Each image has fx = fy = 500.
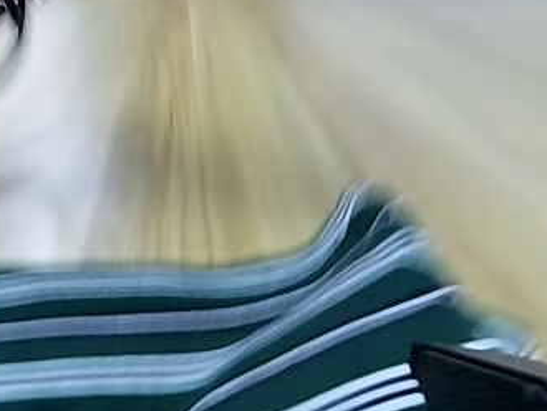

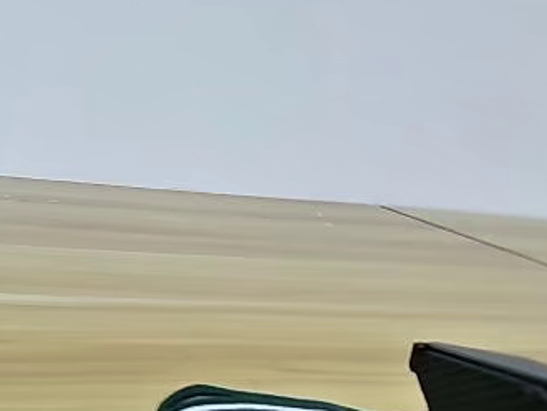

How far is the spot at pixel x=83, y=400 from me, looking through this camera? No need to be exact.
22 centimetres, roughly.

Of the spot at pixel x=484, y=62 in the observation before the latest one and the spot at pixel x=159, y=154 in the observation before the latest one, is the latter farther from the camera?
no

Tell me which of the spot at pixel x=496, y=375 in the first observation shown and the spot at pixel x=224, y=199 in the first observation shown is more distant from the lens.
The spot at pixel x=224, y=199 in the first observation shown, I'd say.

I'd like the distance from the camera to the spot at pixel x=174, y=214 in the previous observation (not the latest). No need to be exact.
It's 24 centimetres away.

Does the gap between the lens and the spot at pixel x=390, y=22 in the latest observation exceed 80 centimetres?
no

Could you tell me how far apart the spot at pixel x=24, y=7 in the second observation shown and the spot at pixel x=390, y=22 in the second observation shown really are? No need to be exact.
About 39 centimetres apart.

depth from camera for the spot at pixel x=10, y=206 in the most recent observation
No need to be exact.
Roughly 49 centimetres from the viewpoint.

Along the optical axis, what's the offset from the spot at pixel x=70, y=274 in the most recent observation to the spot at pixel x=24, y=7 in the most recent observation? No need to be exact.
It's 16 centimetres farther away.

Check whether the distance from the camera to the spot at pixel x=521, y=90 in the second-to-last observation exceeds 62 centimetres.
no

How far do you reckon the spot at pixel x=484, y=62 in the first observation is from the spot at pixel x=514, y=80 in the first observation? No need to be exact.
Roughly 4 centimetres in a straight line.

